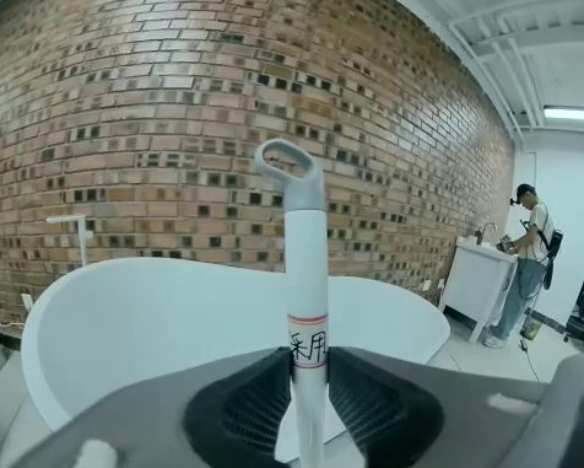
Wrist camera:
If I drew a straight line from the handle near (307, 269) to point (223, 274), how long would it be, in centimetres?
around 66.3cm
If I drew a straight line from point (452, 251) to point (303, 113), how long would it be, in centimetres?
around 157.3cm
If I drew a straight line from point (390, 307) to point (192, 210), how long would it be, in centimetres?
around 89.1cm
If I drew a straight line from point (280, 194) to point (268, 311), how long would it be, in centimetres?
around 47.5cm
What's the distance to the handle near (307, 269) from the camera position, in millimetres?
around 93mm
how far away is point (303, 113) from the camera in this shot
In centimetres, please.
around 70.9cm
